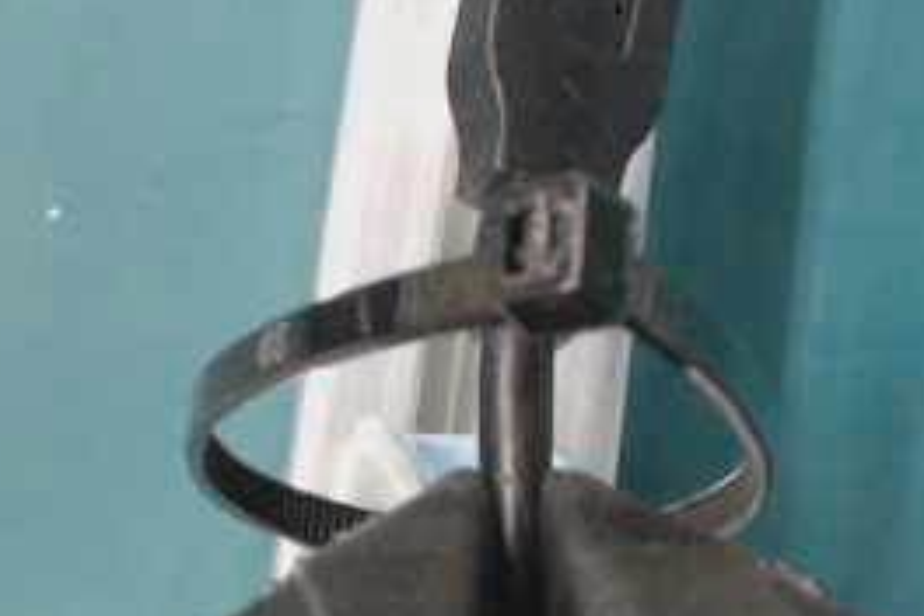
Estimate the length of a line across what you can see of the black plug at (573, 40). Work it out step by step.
Real size ≈ 1.4 cm
Edge pixels: (458, 23), (669, 55)
Apparent size = sqrt((669 - 458)^2 + (55 - 23)^2) = 213 px
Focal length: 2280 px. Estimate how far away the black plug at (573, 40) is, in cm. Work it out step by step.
Distance from the camera = focal length * real size / apparent size = 2280 * 1.4 / 213 = 15.0 cm
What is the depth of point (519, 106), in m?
0.144
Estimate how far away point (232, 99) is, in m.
0.246
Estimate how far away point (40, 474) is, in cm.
23.4
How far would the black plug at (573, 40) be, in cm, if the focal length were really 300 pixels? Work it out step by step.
Distance from the camera = focal length * real size / apparent size = 300 * 1.4 / 213 = 2.0 cm
